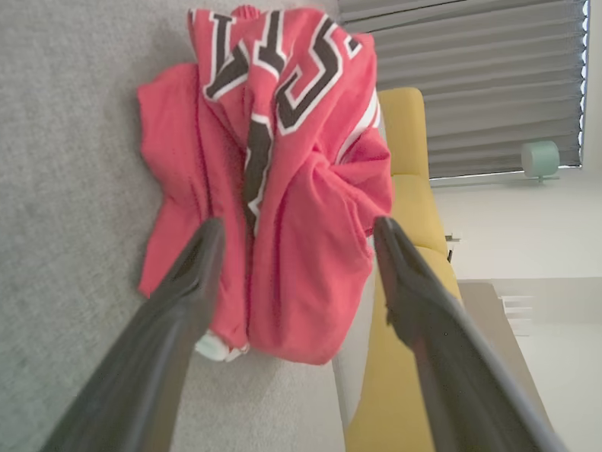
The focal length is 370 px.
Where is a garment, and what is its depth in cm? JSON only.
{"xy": [273, 197], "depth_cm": 14.5}
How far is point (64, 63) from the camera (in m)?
0.127
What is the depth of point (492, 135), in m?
3.079
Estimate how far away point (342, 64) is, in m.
0.149
